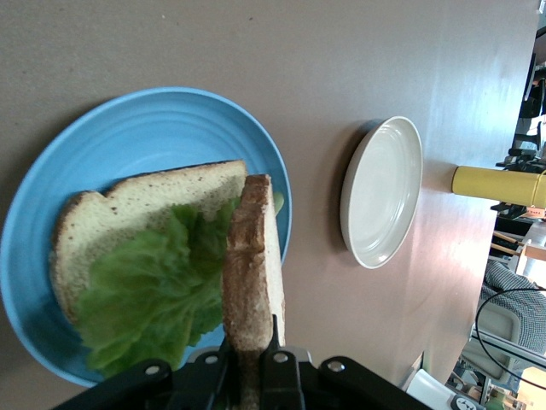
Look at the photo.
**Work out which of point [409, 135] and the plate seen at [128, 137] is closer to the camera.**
the plate seen at [128, 137]

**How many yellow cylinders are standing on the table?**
Just one

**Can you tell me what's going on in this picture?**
A dark gripper is holding a slice of bread over lettuce and another slice on a plate, as if putting together or taking apart a sandwich.

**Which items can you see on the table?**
There is a blue plate with bread and lettuce on it, an empty white dish and a yellow cylinder.

